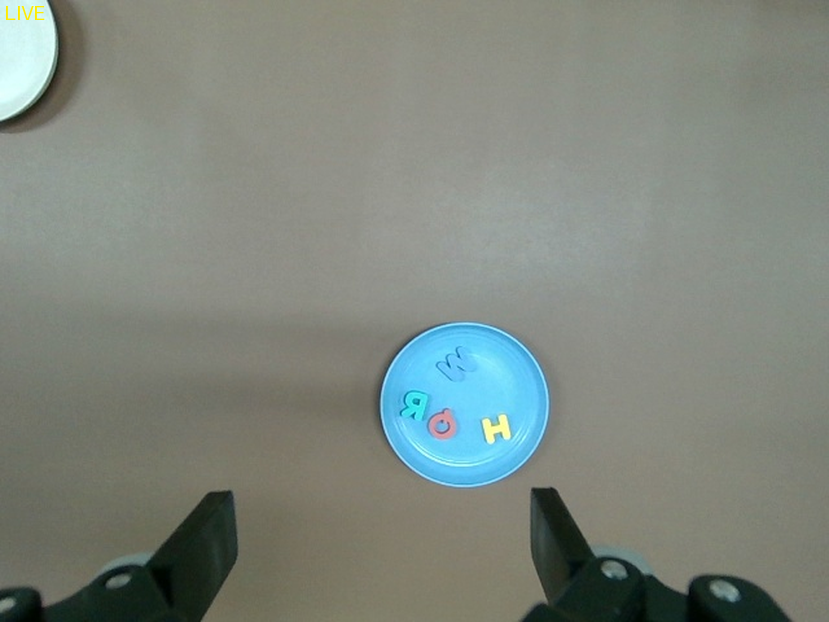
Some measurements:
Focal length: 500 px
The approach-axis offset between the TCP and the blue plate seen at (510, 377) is 42.6 centimeters.
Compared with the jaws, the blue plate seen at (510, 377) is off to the right.
